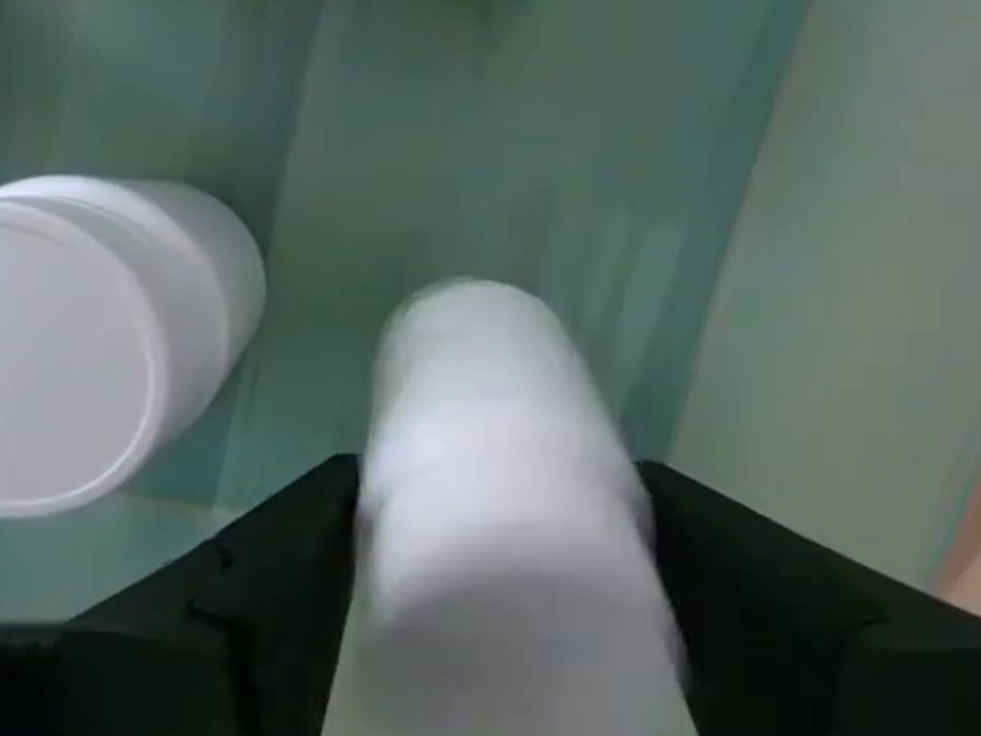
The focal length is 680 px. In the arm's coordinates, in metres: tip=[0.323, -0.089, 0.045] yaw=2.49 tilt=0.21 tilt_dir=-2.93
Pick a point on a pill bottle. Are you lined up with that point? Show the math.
Pill bottle: pixel (503, 521)
Where the gripper would land: (506, 495)
Error right in the image ≈ -0.008 m
Error up in the image ≈ 0.009 m, ignoring height (the point only appears below the landing spot because of the viewpoint)
Image right, in the arm's axes = (cos(yaw), sin(yaw)) = (cos(2.49), sin(2.49)) = (-0.795, 0.606)
Image up, in the arm's axes = (-sin(yaw), cos(yaw)) = (-0.606, -0.795)
Move = error right · image right + error up · image up = -0.008 · (-0.795, 0.606) + 0.009 · (-0.606, -0.795) = (0.001, -0.012) m
Goal = tip + move = (0.323, -0.089) + (0.001, -0.012) = (0.324, -0.101) m
Distance to move = √(0.001² + (-0.012)²) = 0.012 m
Lined up (within 0.02 m)? 0.012 < 0.02, so yes
